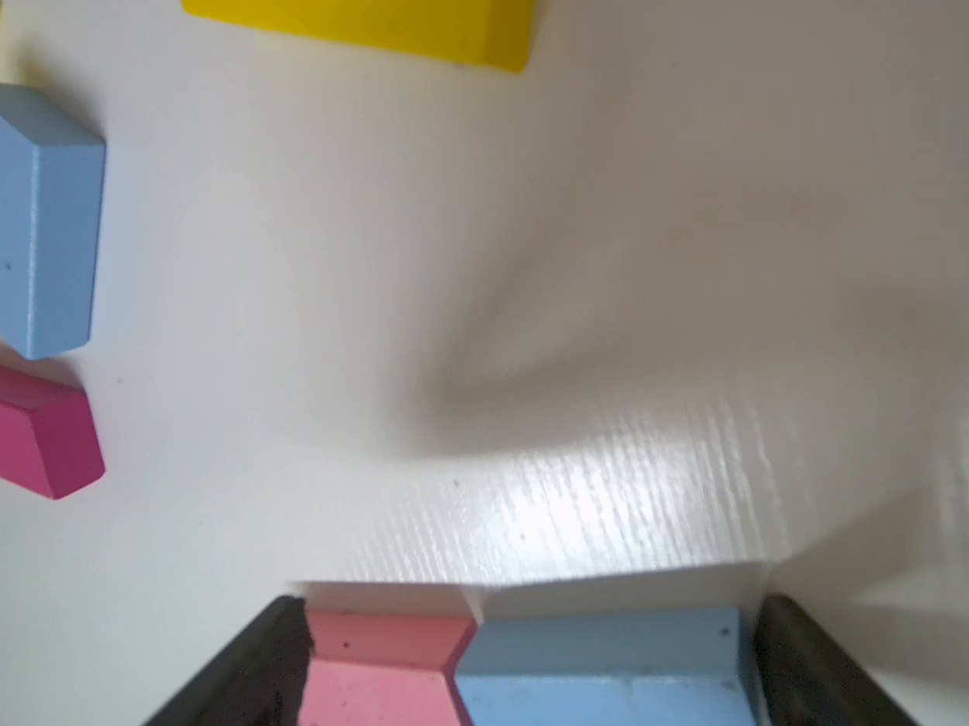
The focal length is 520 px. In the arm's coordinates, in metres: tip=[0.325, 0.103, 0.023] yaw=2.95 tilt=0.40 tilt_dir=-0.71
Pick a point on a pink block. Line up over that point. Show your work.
Pink block: pixel (388, 703)
Going straight down, the gripper lands at: (555, 573)
Gap right in the image ~ -0.034 m
Gap up in the image ~ -0.031 m
Image right, in the arm's axes = (cos(yaw), sin(yaw)) = (cos(2.95), sin(2.95)) = (-0.982, 0.190)
Image up, in the arm's axes = (-sin(yaw), cos(yaw)) = (-0.190, -0.982)
Move = gap right * image right + gap up * image up = -0.034 * (-0.982, 0.190) + (-0.031) * (-0.190, -0.982) = (0.039, 0.024) m
New position = tip + move = (0.325, 0.103) + (0.039, 0.024) = (0.364, 0.127) m
Distance to move = sqrt(0.039**2 + 0.024**2) = 0.046 m
Lined up before moving (within 0.02 m)? 0.046 >= 0.02, so no
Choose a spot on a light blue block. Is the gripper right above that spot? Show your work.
Light blue block: pixel (614, 716)
Going straight down, the gripper lands at: (555, 573)
Gap right in the image ~ 0.016 m
Gap up in the image ~ -0.015 m
Image right, in the arm's axes = (cos(yaw), sin(yaw)) = (cos(2.95), sin(2.95)) = (-0.982, 0.190)
Image up, in the arm's axes = (-sin(yaw), cos(yaw)) = (-0.190, -0.982)
Move = gap right * image right + gap up * image up = 0.016 * (-0.982, 0.190) + (-0.015) * (-0.190, -0.982) = (-0.013, 0.018) m
New position = tip + move = (0.325, 0.103) + (-0.013, 0.018) = (0.312, 0.121) m
Distance to move = sqrt((-0.013)**2 + 0.018**2) = 0.022 m
Lined up (within 0.02 m)? 0.022 >= 0.02, so no
